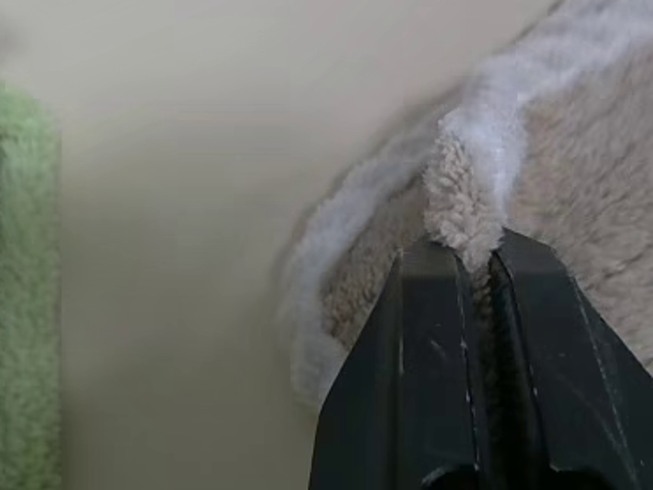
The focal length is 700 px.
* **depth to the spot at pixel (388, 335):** 0.070 m.
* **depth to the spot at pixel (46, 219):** 0.129 m.
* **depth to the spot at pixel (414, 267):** 0.078 m.
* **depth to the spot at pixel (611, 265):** 0.094 m.
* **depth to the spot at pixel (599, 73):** 0.099 m.
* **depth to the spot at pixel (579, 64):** 0.099 m.
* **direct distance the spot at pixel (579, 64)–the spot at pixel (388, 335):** 0.055 m.
